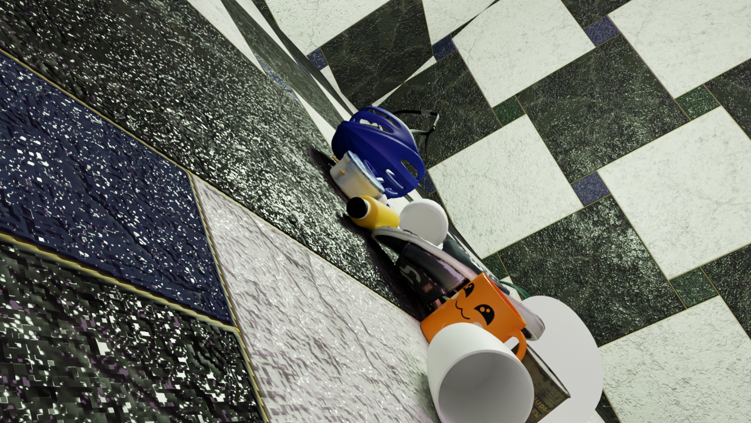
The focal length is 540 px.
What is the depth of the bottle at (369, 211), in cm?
77.6
